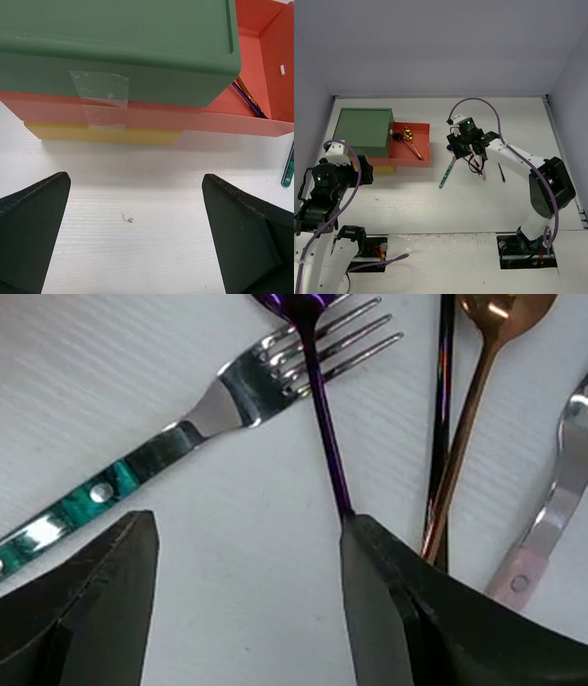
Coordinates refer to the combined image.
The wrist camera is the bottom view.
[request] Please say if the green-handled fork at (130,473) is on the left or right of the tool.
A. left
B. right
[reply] A
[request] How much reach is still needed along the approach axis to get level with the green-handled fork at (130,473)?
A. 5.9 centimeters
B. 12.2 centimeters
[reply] A
